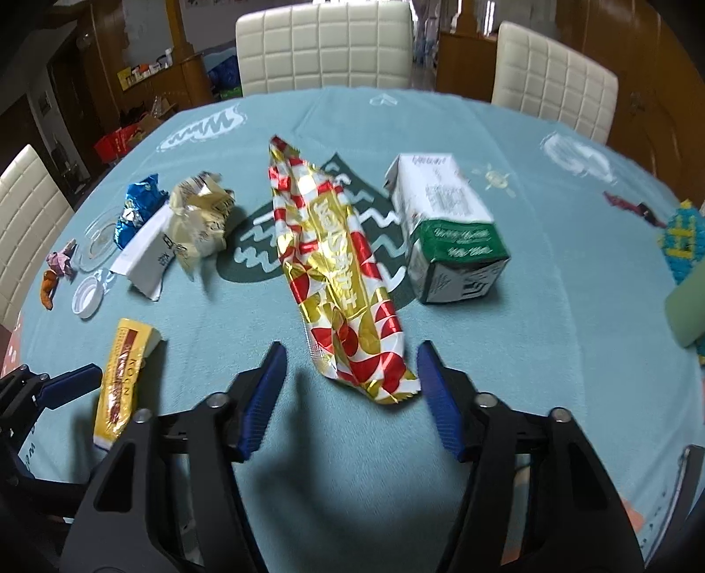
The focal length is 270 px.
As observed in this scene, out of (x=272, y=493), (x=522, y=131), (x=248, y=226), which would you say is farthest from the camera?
(x=522, y=131)

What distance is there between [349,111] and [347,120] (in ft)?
0.127

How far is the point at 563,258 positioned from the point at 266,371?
0.221 meters

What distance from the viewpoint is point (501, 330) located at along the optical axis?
0.461 feet

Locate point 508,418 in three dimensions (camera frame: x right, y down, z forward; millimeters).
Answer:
(47, 41, 65)

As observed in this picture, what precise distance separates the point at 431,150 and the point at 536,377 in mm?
233

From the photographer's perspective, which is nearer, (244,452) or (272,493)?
(244,452)

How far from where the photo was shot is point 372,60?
1.393 ft

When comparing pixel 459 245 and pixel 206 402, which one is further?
pixel 459 245

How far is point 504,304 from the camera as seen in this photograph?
0.492 ft

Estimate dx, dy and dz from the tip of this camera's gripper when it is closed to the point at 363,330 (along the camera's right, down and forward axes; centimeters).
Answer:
(0.5, -1.3, 0.3)

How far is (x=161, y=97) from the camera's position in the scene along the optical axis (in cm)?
142.2

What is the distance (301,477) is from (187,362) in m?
0.092

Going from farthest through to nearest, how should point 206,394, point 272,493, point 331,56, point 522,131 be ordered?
point 331,56
point 522,131
point 206,394
point 272,493

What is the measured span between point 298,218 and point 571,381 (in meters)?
0.206

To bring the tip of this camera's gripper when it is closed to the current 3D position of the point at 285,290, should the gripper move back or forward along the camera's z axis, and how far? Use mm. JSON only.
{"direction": "forward", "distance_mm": 32}

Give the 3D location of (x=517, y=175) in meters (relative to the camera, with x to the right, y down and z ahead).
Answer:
(0.174, -0.113, 0.232)

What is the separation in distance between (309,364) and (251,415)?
0.063 meters

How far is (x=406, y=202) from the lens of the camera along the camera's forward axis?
0.518 ft

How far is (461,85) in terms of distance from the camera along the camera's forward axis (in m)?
1.264

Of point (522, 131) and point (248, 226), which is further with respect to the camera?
point (522, 131)

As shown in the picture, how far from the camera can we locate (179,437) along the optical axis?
0.061 meters

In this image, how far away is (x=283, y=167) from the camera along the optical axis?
7.38 inches

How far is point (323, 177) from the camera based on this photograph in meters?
0.197

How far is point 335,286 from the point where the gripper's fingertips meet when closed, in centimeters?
3.9

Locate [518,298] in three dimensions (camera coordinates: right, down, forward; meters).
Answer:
(0.107, 0.010, 0.152)

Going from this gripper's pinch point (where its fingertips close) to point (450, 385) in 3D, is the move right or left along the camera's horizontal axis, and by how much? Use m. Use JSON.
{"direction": "right", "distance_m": 0.033}
